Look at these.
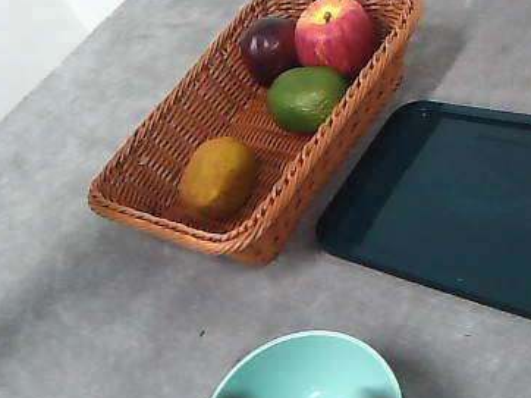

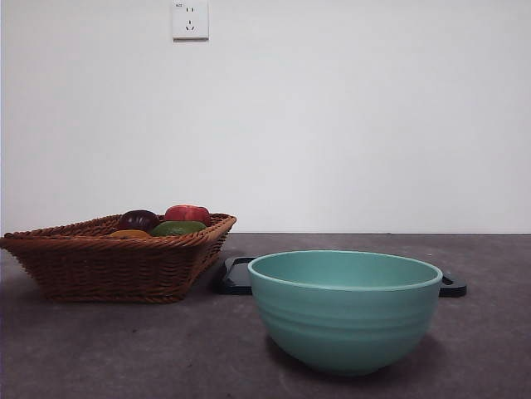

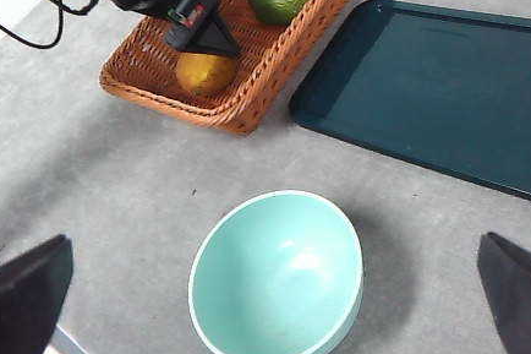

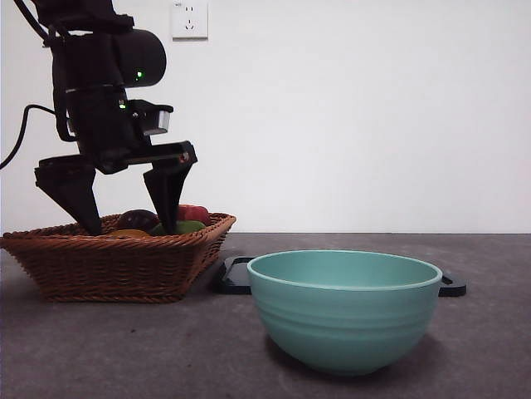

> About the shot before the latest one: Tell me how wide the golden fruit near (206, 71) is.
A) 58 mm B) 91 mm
A
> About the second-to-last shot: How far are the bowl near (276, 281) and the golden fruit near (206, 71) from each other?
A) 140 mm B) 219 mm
B
